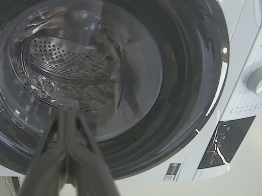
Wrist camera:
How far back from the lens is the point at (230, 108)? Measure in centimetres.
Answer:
Somewhere near 53.1 cm.
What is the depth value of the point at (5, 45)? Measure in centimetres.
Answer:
It's about 37.2 cm away.
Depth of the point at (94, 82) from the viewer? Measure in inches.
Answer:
Looks like 18.9 in.
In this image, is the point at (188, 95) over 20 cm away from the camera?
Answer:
Yep
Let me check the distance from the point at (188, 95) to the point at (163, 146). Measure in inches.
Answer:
Roughly 4.5 in.
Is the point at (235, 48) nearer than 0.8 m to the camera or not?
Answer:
Yep
